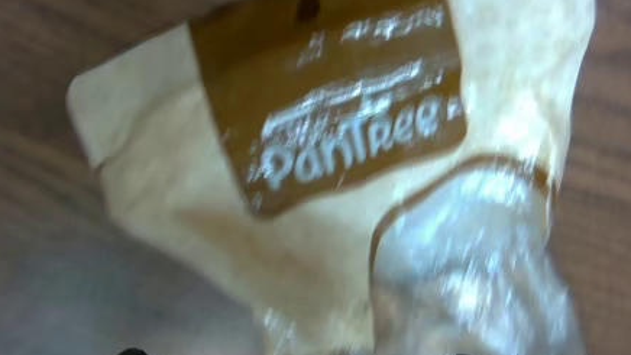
**Question:** Work out which of pixel x=0, y=26 and pixel x=117, y=296 is closer to the camera. Return JSON.
**Answer:** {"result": "pixel x=0, y=26"}

**Question:** How far would I have to move to get from pixel x=117, y=296 to pixel x=291, y=249 in a straight line? In inches, please. Return JSON.
**Answer:** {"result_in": 2.6}

**Question:** camera to pixel x=180, y=51 distance pls
In inches, please. Return JSON.
**Answer:** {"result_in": 5.8}

